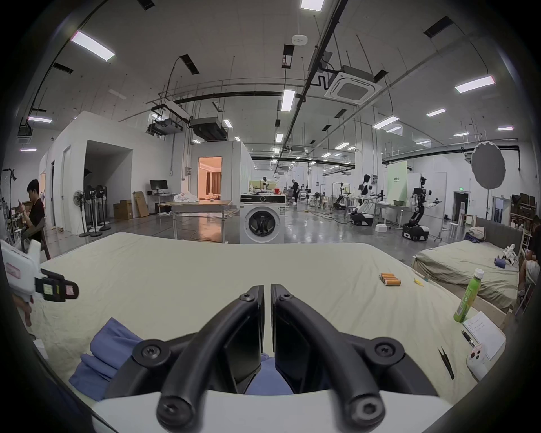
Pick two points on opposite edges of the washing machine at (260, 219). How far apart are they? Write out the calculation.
True size ≈ 57.1 cm
Endpoints: (239, 219), (284, 219)
Apparent size = 284 - 239 = 45 px
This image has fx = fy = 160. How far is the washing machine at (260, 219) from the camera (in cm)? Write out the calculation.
Depth = focal length * true size / apparent size = 160 * 57.1 / 45 = 203.0 cm
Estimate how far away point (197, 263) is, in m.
0.676
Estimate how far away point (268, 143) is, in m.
8.573
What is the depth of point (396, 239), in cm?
290.2
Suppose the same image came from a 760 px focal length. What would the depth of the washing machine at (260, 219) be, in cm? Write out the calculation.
Depth = focal length * true size / apparent size = 760 * 57.1 / 45 = 964.4 cm
